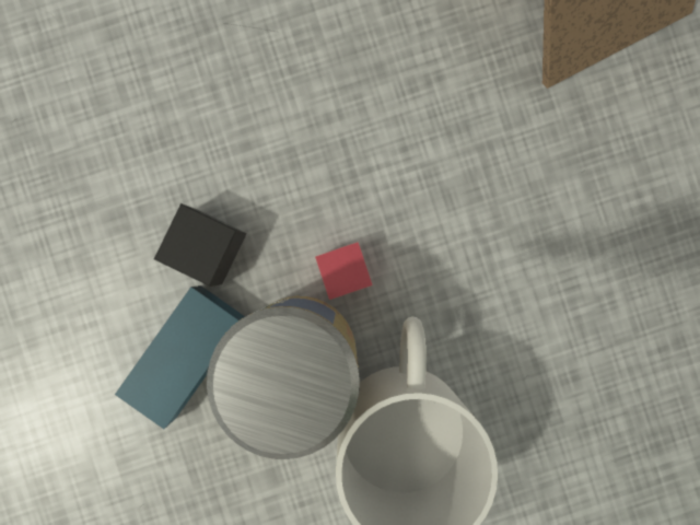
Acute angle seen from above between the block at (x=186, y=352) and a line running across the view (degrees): 55
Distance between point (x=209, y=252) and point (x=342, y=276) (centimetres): 8.2
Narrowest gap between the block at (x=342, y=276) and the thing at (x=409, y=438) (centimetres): 3.0
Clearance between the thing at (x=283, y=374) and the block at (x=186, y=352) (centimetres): 0.4
